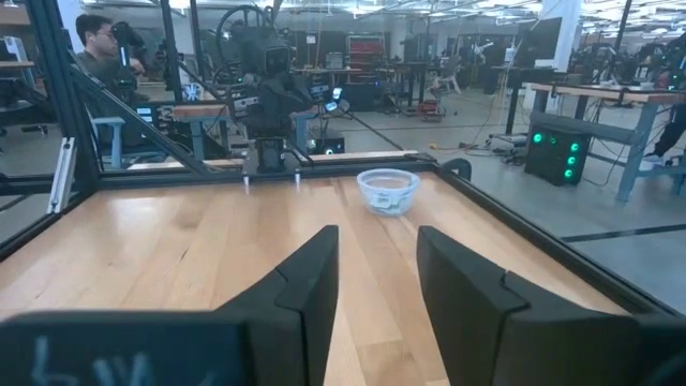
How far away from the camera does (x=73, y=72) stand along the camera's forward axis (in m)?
0.635

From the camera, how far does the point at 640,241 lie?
2.082 metres

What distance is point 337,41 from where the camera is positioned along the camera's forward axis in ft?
13.797

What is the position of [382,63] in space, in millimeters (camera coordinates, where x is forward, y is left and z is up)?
(4389, -495, 1644)

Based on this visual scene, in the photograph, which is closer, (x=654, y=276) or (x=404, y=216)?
(x=404, y=216)

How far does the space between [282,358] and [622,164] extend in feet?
12.184

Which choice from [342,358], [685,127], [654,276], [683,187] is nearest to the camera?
[342,358]

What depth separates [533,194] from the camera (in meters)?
2.798

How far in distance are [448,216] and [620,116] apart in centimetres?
350.3

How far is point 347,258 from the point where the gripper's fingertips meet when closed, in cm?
35.9

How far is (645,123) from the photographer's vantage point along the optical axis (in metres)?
2.511

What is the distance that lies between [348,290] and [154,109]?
6.944ft

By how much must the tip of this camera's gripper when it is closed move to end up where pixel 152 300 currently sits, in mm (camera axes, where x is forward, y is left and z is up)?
(267, 218, -99)

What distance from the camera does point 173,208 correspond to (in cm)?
62.3

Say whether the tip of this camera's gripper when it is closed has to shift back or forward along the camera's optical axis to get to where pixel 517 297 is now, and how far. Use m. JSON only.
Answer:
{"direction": "back", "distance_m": 0.044}

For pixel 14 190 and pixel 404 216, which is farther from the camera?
pixel 14 190

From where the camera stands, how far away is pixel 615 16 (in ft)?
8.417

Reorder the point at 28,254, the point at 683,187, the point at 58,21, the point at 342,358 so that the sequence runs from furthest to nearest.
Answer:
the point at 683,187
the point at 58,21
the point at 28,254
the point at 342,358

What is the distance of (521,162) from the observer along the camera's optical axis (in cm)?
360.4

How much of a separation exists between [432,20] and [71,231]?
4633 mm

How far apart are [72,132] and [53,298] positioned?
0.416m

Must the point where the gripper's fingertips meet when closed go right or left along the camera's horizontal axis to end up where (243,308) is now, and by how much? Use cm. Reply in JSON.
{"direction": "left", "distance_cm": 2.7}

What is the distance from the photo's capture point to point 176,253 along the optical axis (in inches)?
18.65

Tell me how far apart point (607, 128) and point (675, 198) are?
73.6 cm

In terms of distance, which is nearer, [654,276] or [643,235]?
[654,276]

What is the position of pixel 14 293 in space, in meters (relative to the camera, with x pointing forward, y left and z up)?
(0.388, 0.371, -0.112)

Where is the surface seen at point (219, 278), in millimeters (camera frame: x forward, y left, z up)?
(418, 150, -102)
